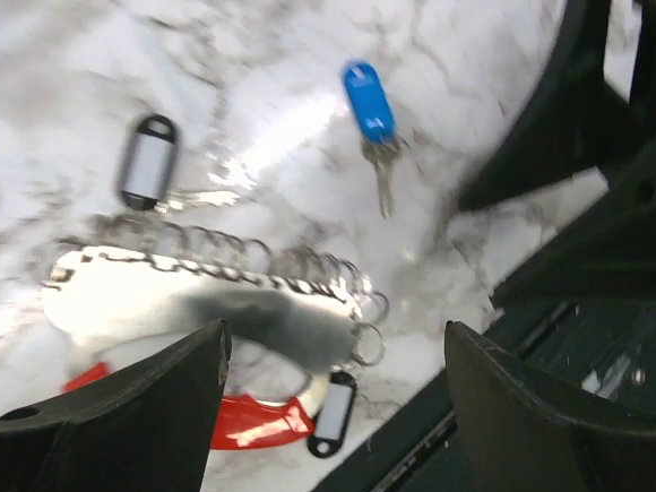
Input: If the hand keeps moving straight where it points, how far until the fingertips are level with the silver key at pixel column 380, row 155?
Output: 5.5 inches.
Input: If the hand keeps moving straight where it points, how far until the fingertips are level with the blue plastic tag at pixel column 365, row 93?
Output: 6.4 inches.
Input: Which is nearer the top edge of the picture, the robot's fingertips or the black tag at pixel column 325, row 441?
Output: The robot's fingertips.
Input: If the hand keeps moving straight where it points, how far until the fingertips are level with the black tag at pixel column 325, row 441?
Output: 0.2 inches.
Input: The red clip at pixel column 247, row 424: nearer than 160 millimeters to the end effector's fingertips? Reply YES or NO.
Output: YES.
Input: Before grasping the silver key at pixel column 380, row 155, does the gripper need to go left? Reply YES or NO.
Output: NO.
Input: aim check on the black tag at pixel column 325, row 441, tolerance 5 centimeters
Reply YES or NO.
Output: NO.
